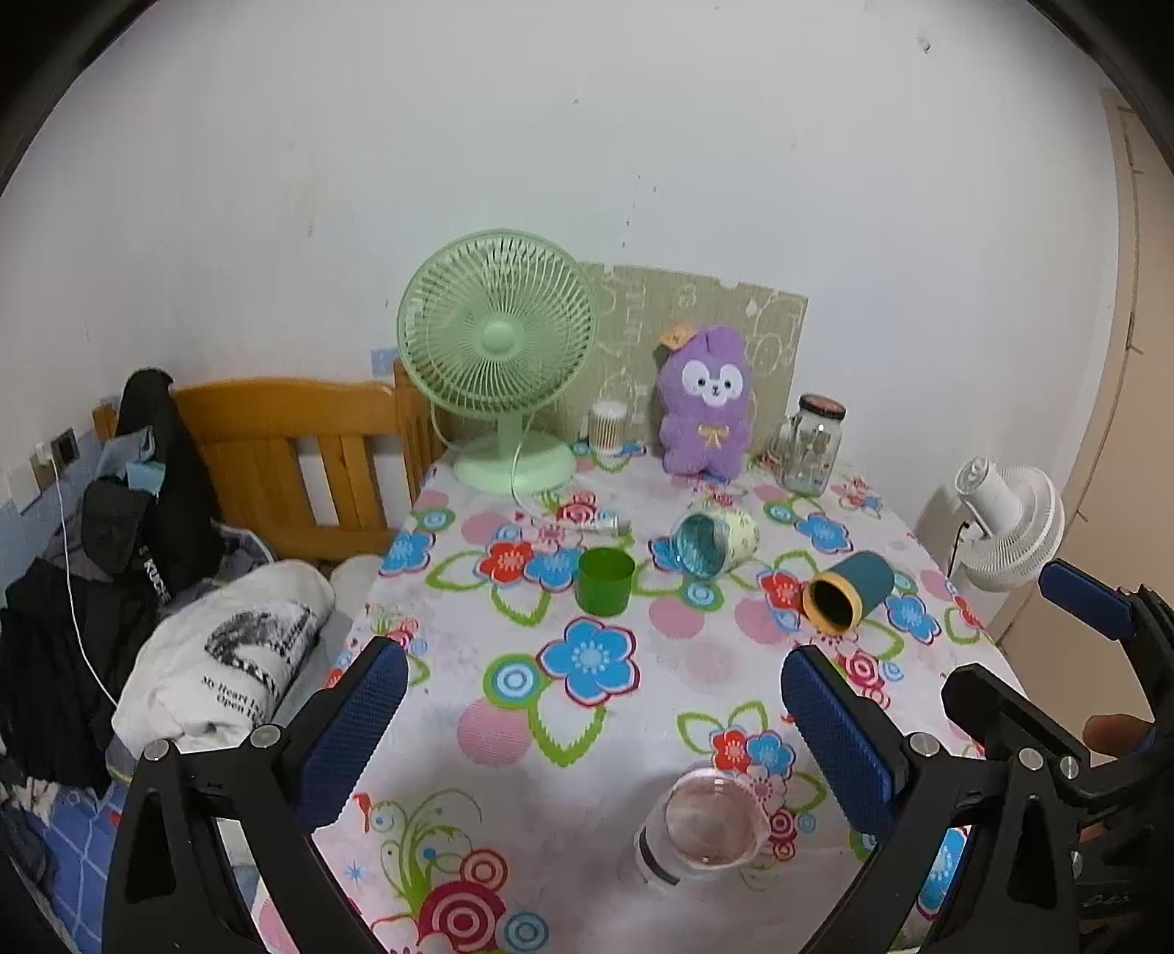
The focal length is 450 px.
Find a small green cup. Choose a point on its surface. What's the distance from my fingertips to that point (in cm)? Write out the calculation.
Where the fingertips would meet: pixel (590, 630), depth ≈ 13.1 cm
Small green cup: pixel (605, 568), depth ≈ 42.0 cm
Ahead = object depth − fingertip depth = 42.0 − 13.1 = 28.9 cm
Right of the fingertips ≈ 1.4 cm
Down from the fingertips ≈ 1.7 cm
Distance = √(ahead² + right² + down²) = √(28.9² + 1.4² + 1.7²) = 29.0 cm
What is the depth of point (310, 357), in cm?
61.3
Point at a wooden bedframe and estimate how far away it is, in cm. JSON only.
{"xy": [246, 425], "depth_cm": 62.7}
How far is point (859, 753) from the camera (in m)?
0.07
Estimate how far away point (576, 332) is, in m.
0.46
